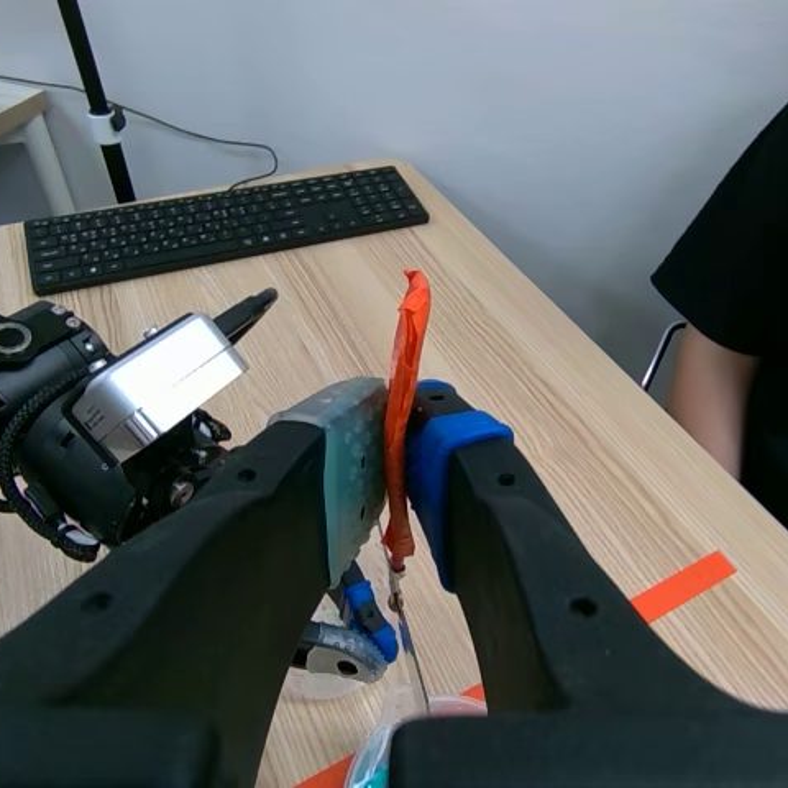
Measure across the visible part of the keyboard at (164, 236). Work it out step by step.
Actual span ≈ 41.3 cm
Edge pixels: (29, 259), (415, 196)
Span in the image = √((415 - 29)² + (259 - 196)²) = 391 px
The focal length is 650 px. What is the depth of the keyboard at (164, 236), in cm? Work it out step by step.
Depth = focal length × actual span / span in the image = 650 × 41.3 / 391 = 68.7 cm
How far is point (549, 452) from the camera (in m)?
0.54
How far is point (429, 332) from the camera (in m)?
0.63
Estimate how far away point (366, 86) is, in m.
0.81
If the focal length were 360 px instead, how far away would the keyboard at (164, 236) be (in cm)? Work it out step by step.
Depth = focal length × actual span / span in the image = 360 × 41.3 / 391 = 38.0 cm
